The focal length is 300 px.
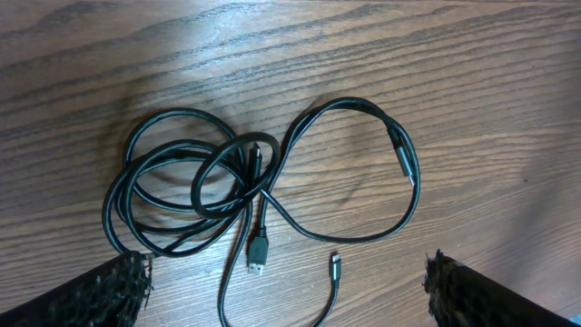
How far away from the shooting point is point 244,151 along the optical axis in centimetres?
22.0

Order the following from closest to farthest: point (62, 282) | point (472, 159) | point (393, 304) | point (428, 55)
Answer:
1. point (62, 282)
2. point (428, 55)
3. point (472, 159)
4. point (393, 304)

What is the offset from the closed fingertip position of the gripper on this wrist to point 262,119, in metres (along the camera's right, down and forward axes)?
(-0.020, -0.067, 0.122)

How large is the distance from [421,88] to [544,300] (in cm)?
51.0

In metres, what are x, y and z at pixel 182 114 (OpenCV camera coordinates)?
(-0.072, -0.033, 0.195)

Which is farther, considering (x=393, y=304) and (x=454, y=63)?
(x=393, y=304)

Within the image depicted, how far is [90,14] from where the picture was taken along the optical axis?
0.530ft

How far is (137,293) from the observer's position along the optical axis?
92mm

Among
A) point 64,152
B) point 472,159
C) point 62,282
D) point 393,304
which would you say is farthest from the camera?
point 393,304

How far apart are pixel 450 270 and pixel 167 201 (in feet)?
0.616

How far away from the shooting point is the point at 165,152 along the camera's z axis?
0.190 meters

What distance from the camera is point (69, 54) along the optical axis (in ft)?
0.540

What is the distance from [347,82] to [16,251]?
257 mm

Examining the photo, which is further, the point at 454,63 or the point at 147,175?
the point at 454,63

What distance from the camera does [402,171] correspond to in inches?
11.17

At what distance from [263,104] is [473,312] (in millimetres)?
174

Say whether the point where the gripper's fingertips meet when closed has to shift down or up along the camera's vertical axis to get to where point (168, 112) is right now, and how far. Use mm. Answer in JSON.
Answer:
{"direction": "up", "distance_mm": 67}

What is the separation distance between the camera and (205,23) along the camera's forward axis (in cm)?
18.3

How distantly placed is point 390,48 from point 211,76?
14.1cm

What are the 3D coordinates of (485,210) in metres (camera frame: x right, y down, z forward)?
(0.234, 0.056, 0.354)

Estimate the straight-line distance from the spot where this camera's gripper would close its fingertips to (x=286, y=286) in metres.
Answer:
0.209

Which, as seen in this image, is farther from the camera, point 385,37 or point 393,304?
point 393,304

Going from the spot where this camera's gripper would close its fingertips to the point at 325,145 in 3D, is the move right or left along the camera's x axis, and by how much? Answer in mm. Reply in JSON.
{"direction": "right", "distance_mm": 29}

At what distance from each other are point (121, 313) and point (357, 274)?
0.271 meters

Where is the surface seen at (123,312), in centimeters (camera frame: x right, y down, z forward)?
(-4.9, 4.3, 8.4)

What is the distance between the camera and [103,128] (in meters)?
0.184

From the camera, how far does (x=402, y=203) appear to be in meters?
0.300
